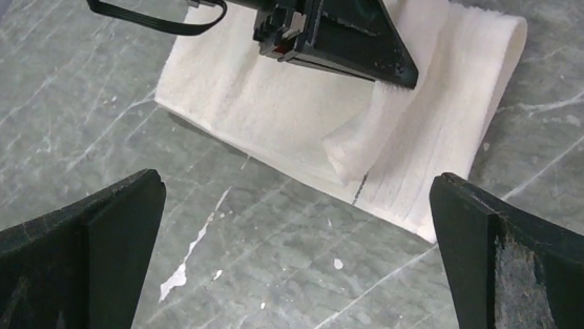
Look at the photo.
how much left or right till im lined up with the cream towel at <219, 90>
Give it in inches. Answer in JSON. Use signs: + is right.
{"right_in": -3.1}

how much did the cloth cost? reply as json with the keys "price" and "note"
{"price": null, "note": "can't tell the price from the photo"}

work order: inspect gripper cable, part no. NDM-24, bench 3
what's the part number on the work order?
NDM-24

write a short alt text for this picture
black gripper pinching a white towel on a grey marbled surface

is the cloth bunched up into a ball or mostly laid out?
mostly laid out, partly folded

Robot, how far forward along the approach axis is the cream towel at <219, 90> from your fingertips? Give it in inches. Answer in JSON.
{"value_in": 7.8}

